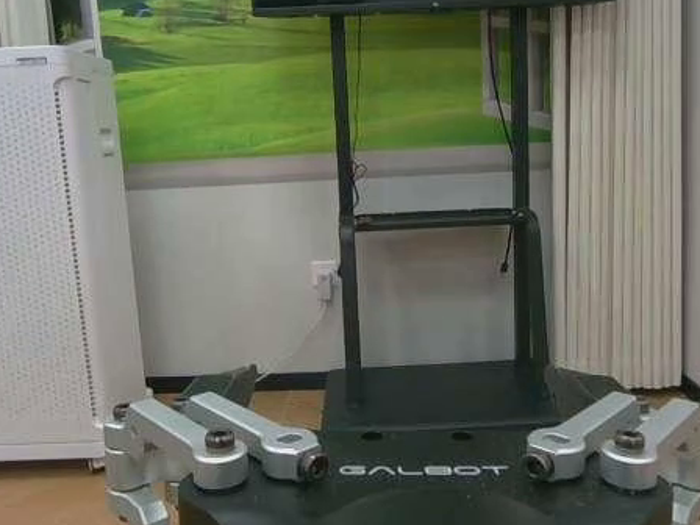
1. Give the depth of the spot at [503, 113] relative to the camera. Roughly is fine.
73 in
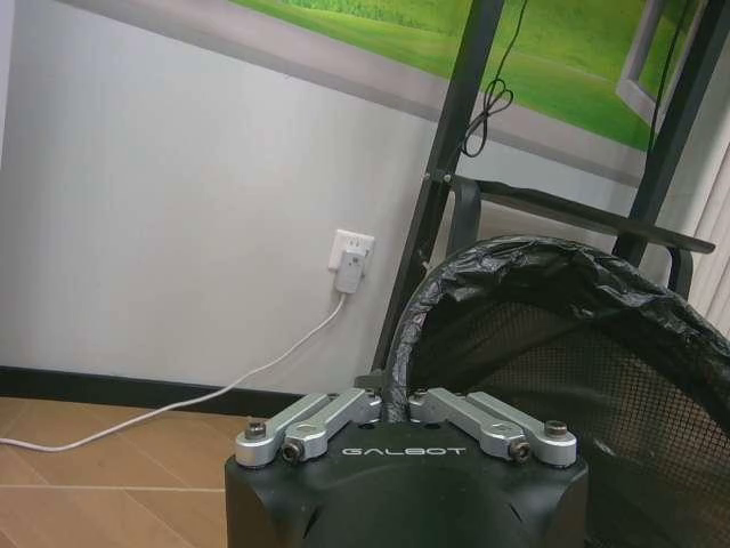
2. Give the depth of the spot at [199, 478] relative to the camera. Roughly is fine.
30 in
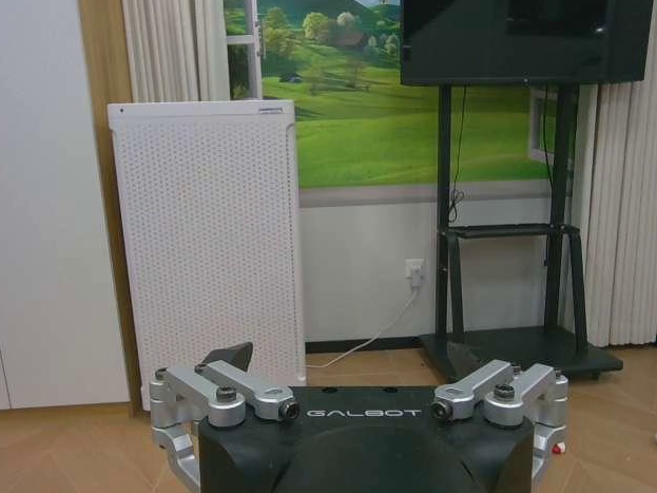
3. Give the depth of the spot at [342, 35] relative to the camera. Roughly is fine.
69 in
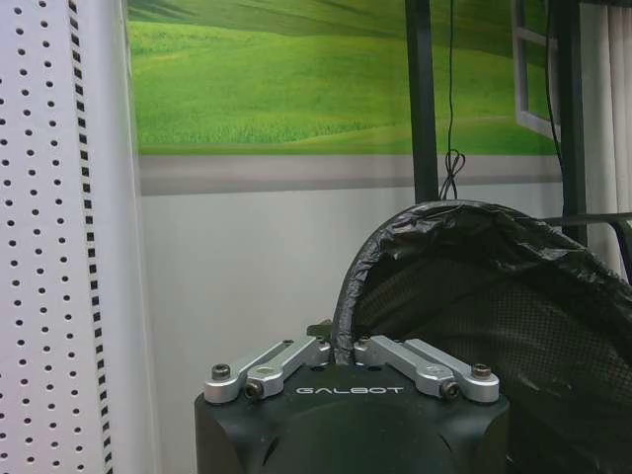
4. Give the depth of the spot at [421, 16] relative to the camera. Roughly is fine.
35 in
